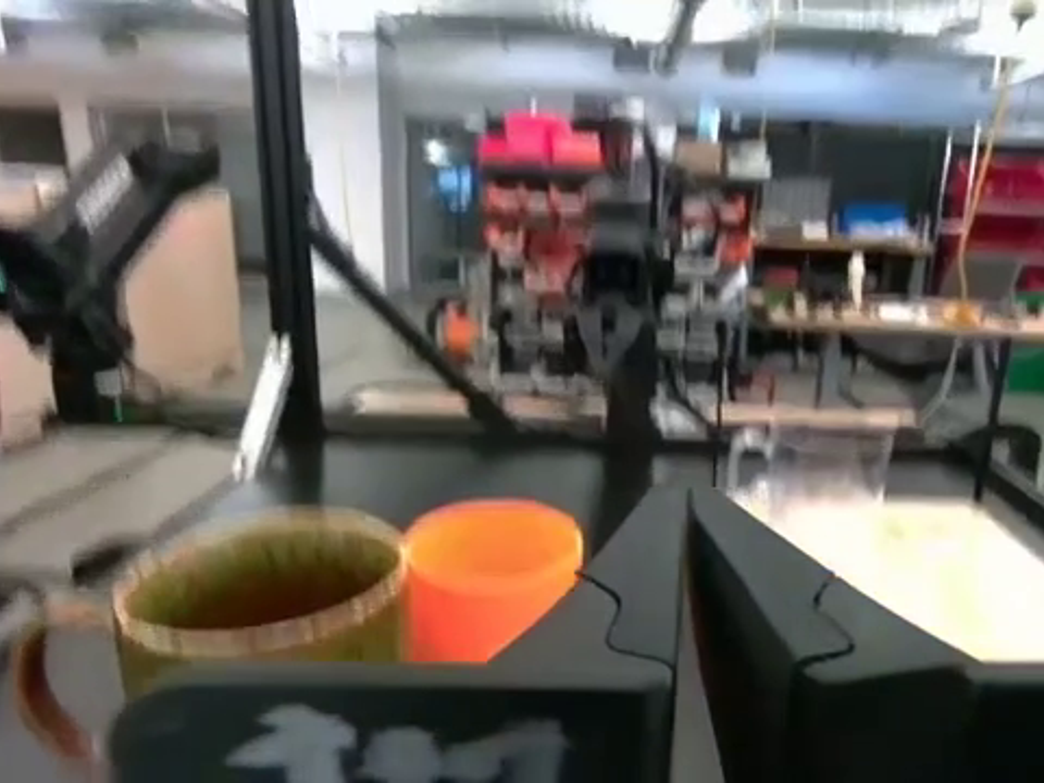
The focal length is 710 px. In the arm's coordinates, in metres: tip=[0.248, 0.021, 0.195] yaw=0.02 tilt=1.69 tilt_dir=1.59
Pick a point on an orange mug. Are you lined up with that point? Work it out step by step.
Orange mug: at (494, 551)
Going straight down, the gripper lands: below the picture
Gap right in the picture ≈ -0.071 m
Gap up in the picture ≈ 0.247 m
Picture right, in the arm's axes = (cos(yaw), sin(yaw)) = (cos(0.02), sin(0.02)) = (1.000, 0.020)
Picture up, in the arm's axes = (-sin(yaw), cos(yaw)) = (-0.020, 1.000)
Move = gap right × picture right + gap up × picture up = -0.071 × (1.000, 0.020) + 0.247 × (-0.020, 1.000) = (-0.076, 0.246) m
Target = tip + move = (0.248, 0.021) + (-0.076, 0.246) = (0.172, 0.267) m
Distance to move = √((-0.076)² + 0.246²) = 0.257 m
Lined up (within 0.02 m)? 0.257 ≥ 0.02, so no
